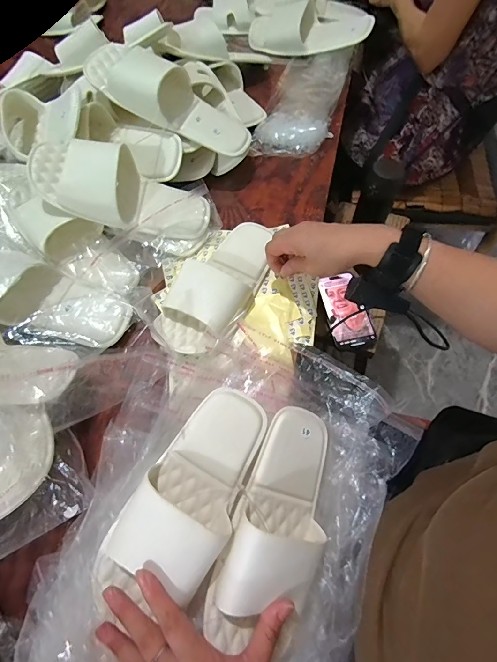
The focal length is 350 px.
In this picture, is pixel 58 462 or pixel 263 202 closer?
pixel 58 462

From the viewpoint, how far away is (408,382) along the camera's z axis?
1.107 meters

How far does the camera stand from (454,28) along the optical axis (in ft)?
2.089

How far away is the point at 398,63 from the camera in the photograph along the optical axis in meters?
0.799

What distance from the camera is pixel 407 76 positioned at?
0.782m

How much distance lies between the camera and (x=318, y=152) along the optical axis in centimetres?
62.2

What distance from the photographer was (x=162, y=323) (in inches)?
18.25

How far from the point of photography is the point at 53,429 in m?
0.357

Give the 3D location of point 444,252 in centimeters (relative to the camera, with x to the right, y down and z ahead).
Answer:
(20.7, -8.3, 36.5)

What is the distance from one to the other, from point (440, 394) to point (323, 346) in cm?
64.9

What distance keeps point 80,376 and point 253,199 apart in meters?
0.389

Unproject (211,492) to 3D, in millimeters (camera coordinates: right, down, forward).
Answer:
(-37, 162, 348)

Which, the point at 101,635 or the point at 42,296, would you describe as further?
the point at 42,296

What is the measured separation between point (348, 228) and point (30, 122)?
61.4 cm

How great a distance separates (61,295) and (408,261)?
43.9 cm

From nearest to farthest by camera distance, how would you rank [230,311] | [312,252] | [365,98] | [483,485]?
[483,485]
[312,252]
[230,311]
[365,98]

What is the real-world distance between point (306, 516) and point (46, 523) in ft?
0.821

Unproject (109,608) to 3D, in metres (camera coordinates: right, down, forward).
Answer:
(-0.122, 0.245, 0.306)

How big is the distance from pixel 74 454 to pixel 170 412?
102mm

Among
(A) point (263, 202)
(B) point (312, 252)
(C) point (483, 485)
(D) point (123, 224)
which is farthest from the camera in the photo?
(A) point (263, 202)

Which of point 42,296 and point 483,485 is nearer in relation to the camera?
point 483,485

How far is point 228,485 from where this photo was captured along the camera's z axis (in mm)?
352

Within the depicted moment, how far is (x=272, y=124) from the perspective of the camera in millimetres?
626
